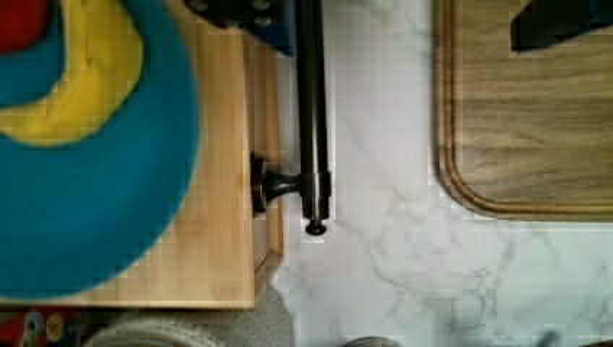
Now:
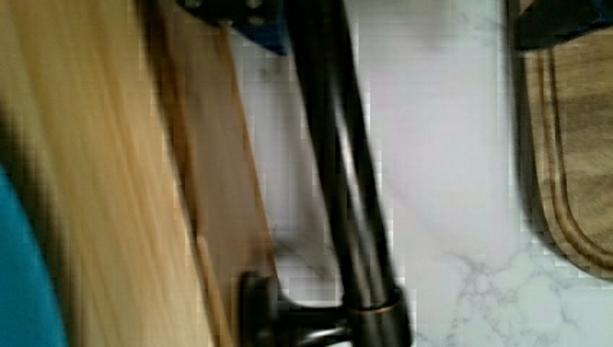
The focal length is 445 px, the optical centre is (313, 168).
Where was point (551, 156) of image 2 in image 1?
[447, 132]
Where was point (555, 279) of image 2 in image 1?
[448, 213]
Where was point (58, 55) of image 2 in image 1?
[208, 28]
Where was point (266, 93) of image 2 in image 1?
[291, 74]
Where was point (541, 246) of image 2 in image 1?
[441, 189]
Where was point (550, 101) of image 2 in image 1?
[450, 100]
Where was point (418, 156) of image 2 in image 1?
[374, 124]
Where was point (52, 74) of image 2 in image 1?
[204, 35]
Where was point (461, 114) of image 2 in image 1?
[402, 102]
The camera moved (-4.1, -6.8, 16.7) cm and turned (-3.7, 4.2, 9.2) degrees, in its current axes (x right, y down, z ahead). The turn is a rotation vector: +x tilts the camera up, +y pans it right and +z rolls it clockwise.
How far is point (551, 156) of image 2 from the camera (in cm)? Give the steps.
Match in image 1: (447, 132)
Lens distortion: small
With the camera's turn undone = (447, 132) rotated by (3.7, -4.2, -9.2) degrees = (404, 86)
Shift in x = 404 - 551 = -147 px
Pixels from centre = 404 - 313 = 91 px
Depth = (focal length × move right - pixels from centre × move ahead) / shift = (445 × (-4.1) - 91 × 16.7) / (-147) = (-1824.5 - 1519.7) / (-147) = -3344.2 / (-147) = 22.7 cm
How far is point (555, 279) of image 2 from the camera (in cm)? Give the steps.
Match in image 1: (448, 213)
Lens distortion: small
With the camera's turn undone = (448, 213) rotated by (3.7, -4.2, -9.2) degrees = (416, 165)
Shift in x = 416 - 555 = -139 px
Pixels from centre = 416 - 313 = 103 px
Depth = (focal length × move right - pixels from centre × move ahead) / shift = (445 × (-4.1) - 103 × 16.7) / (-139) = (-1824.5 - 1720.1) / (-139) = -3544.6 / (-139) = 25.5 cm
